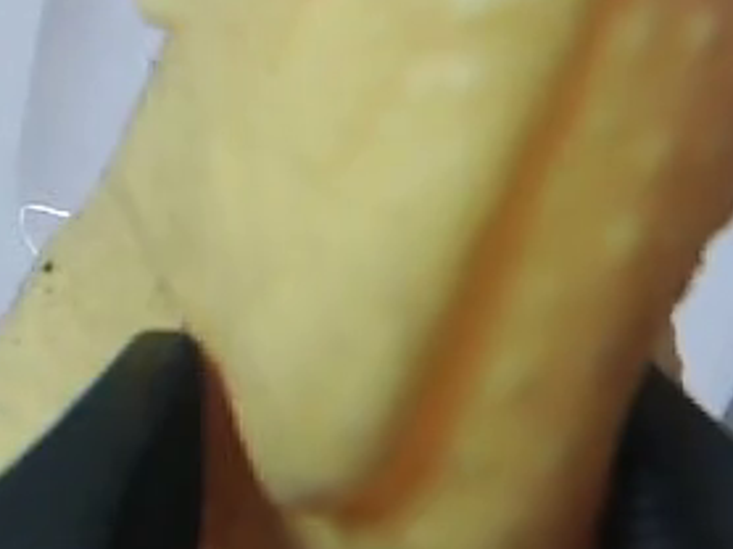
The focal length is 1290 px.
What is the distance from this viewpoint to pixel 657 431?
0.097 m

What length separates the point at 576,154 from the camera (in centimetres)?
8.6

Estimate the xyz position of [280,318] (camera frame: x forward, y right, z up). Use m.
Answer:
(0.099, -0.006, -0.003)

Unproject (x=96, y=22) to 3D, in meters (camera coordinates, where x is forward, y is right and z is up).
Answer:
(0.396, -0.084, 0.078)

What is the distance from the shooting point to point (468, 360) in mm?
93

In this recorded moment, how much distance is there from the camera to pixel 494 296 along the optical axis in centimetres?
9.1

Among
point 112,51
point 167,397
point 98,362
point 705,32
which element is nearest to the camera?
point 705,32

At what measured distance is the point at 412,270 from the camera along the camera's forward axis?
0.090m

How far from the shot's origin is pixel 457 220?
0.289ft

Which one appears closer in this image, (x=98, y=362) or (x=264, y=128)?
(x=264, y=128)

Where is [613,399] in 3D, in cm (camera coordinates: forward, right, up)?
(9.9, 1.8, -0.9)

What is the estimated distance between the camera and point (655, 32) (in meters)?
0.082

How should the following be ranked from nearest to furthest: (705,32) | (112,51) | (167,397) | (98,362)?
(705,32) → (167,397) → (98,362) → (112,51)

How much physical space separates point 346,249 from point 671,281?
0.023 m

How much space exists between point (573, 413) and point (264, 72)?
0.111 feet

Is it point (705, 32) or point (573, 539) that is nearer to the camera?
point (705, 32)

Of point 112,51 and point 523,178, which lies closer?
point 523,178

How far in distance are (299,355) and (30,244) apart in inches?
13.69

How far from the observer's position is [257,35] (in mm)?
97

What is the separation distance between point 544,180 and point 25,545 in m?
0.040

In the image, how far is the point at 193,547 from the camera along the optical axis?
117mm

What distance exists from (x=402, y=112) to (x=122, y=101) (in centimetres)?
31.8

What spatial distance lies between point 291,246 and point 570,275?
21 millimetres
